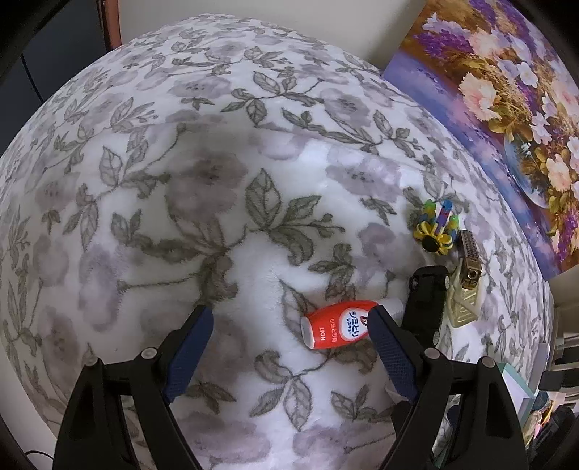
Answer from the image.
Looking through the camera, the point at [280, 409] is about 12.0 centimetres away.
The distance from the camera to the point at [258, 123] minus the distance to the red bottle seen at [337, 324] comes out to 5.6 centimetres.
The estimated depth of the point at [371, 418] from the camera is 12.6 centimetres.
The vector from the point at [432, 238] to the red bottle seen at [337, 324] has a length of 11.0 centimetres.
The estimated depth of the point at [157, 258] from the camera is 13.2 centimetres.
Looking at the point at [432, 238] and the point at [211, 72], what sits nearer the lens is the point at [432, 238].
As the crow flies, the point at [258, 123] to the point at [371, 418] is 26.8 centimetres.
